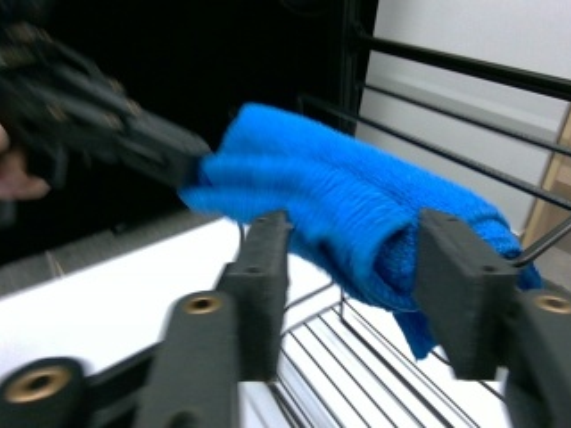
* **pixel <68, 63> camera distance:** 21.4 cm
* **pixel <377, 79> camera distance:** 167.3 cm
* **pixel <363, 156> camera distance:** 15.4 cm
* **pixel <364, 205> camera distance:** 13.7 cm
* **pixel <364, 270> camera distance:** 11.3 cm
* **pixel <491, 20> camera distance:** 117.0 cm
